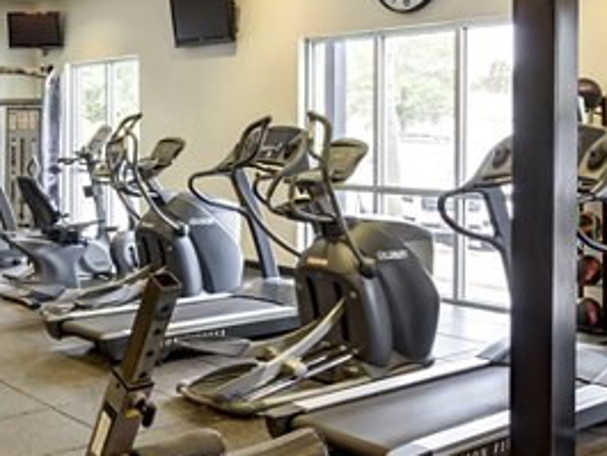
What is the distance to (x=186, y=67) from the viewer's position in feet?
32.0

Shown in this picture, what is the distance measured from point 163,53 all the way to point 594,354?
6506 mm

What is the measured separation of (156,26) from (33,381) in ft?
19.6

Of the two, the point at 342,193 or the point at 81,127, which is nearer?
the point at 342,193

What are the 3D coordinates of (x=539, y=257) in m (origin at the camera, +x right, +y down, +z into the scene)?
(0.75, 0.09, 2.97)

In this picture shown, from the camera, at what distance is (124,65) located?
427 inches

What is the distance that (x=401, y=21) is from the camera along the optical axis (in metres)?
7.63

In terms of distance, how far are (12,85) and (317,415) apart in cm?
909

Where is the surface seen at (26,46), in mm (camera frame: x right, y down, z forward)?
(-3679, -2399, 11487)

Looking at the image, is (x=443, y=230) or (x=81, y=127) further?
(x=81, y=127)

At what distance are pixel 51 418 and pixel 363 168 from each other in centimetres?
456

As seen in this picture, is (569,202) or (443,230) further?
(443,230)

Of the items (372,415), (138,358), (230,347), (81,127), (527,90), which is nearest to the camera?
(138,358)

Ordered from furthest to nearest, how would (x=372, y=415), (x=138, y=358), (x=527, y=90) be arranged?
(x=372, y=415), (x=527, y=90), (x=138, y=358)

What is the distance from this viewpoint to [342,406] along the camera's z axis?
4104 mm

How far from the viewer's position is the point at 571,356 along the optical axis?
3044 mm

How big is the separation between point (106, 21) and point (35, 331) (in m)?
5.63

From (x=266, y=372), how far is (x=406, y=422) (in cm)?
101

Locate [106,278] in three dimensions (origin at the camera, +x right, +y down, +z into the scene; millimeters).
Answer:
(-1678, 425, 7549)

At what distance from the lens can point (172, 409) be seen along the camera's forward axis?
4.59 m

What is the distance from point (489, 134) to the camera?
733 cm

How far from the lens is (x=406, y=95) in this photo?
7.93 m

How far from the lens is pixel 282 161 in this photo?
5498mm
